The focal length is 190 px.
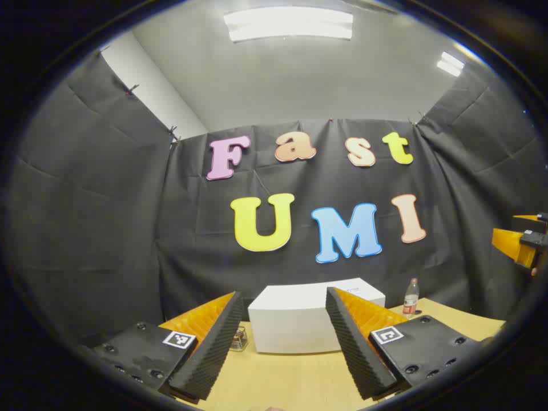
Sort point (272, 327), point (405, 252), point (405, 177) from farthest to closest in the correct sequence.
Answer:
point (405, 177) → point (405, 252) → point (272, 327)

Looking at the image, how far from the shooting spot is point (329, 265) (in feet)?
2.759

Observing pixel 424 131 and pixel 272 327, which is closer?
pixel 272 327

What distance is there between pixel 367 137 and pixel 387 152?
0.182 metres

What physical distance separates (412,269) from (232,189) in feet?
3.846

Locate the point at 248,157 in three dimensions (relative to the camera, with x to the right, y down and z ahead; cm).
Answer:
(-16.9, -35.1, 114.0)

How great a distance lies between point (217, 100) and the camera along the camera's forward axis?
224.1cm

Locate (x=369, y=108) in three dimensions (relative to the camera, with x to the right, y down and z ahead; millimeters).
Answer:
(1486, -1741, 2203)

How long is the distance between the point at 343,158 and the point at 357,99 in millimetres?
1966

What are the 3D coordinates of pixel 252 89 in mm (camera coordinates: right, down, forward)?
(-323, -1863, 2080)

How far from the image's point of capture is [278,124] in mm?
1239

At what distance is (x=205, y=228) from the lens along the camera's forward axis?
97.1cm

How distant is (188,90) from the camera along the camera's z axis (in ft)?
6.433

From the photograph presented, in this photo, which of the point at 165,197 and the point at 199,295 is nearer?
the point at 199,295

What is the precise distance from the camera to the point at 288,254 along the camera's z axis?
0.885m

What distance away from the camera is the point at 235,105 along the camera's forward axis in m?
2.390

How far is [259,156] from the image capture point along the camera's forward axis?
1132 mm

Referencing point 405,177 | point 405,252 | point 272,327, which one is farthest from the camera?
point 405,177

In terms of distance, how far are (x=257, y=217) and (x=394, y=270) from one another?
81.9 cm

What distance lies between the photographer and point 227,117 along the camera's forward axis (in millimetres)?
2635

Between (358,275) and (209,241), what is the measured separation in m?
0.814

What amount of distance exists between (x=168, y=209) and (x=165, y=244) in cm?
25.1

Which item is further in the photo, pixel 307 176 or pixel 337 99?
pixel 337 99
